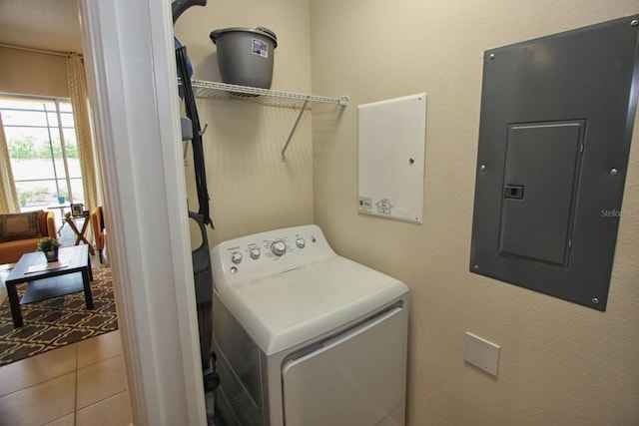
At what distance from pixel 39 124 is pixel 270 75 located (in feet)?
16.6

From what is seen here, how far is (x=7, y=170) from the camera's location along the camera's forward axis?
13.3 ft

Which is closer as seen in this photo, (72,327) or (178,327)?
(178,327)

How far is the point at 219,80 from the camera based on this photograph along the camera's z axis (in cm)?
133

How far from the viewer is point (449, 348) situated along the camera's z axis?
3.72 ft

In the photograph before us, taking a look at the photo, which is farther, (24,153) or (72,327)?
(24,153)

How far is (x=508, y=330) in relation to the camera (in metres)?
0.96

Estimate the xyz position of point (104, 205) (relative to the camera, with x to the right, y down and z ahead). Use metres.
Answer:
(-0.39, -0.01, 0.53)

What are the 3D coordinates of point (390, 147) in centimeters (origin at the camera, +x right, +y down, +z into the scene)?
(30, -27, 123)

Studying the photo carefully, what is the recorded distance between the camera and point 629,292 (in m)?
0.73

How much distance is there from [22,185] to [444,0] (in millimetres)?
5785

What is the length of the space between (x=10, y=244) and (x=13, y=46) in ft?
8.37

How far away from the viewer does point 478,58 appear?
0.92 m

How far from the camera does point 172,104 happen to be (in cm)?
49

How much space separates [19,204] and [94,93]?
5470 mm

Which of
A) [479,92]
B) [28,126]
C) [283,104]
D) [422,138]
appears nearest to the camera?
[479,92]

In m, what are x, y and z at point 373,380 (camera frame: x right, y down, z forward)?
(0.19, 0.60, 1.06)

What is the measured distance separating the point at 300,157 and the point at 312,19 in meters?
0.71

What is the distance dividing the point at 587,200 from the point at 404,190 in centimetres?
56

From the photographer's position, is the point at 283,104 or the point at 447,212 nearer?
the point at 447,212

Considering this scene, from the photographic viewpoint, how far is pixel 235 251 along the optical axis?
1.23 metres

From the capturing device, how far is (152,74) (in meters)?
0.47

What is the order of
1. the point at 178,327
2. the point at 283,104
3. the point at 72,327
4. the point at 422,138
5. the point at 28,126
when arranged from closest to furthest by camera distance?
the point at 178,327
the point at 422,138
the point at 283,104
the point at 72,327
the point at 28,126
